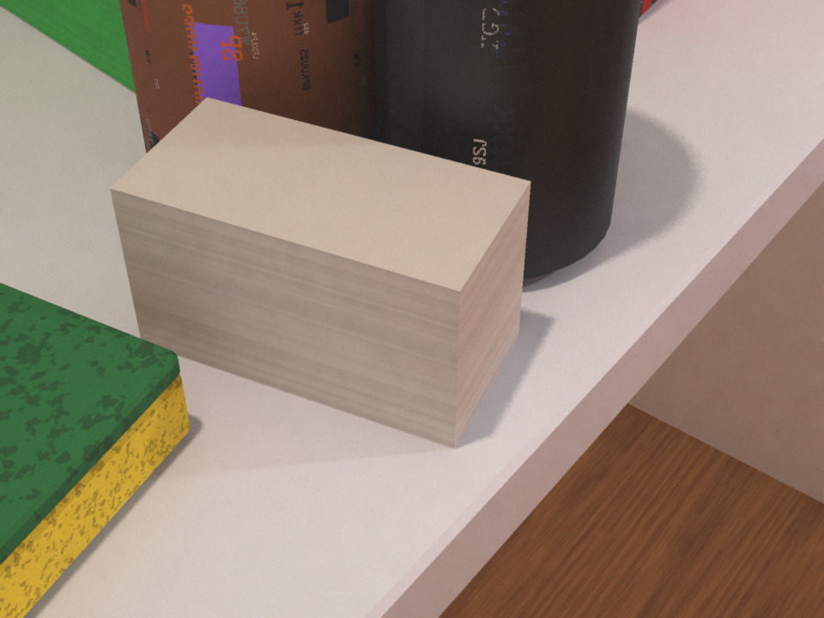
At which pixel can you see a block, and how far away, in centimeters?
(326, 264), 27.7 centimeters

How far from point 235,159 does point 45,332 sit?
0.062 meters

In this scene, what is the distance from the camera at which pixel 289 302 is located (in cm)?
29.0

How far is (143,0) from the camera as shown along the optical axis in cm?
32.7

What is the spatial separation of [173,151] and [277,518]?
0.094 metres

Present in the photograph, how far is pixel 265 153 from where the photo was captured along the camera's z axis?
0.303m

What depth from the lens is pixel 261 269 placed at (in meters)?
0.287

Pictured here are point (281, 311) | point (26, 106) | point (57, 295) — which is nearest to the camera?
point (281, 311)

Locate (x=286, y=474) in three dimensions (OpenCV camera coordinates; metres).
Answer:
(-0.030, 0.040, 0.293)

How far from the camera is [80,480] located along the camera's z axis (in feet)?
0.865

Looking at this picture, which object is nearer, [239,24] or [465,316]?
[465,316]

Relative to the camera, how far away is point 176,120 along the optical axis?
0.348 metres

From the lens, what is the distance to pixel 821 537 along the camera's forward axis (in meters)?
1.300

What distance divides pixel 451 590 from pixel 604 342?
7.9 centimetres

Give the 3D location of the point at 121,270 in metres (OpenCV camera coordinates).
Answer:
(-0.083, -0.011, 0.349)

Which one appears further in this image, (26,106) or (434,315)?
(26,106)

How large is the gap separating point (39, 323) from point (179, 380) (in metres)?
0.037

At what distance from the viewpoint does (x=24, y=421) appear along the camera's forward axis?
27.0 centimetres
